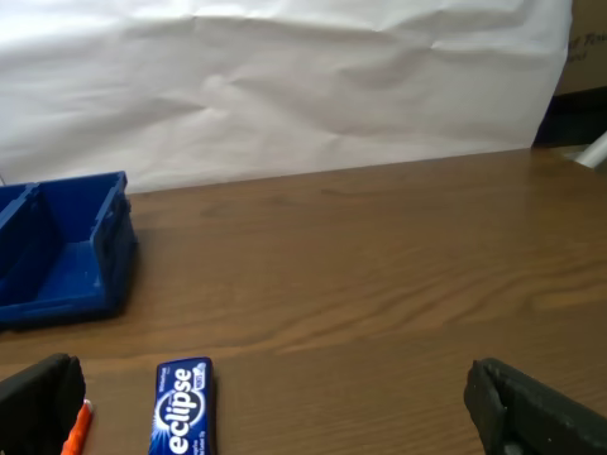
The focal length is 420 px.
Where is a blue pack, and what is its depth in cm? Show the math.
Location: (183, 422)
Opposite edges: (154, 406), (214, 406)
Size in the image = 214 - 154 = 60 px
True size: about 3.8 cm
Distance from the camera = focal length * true size / size in the image = 420 * 3.8 / 60 = 26.6 cm
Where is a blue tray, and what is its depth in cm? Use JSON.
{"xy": [6, 254], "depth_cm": 36.5}
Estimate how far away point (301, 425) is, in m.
0.271
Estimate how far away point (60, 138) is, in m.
0.547
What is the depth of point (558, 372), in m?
0.292
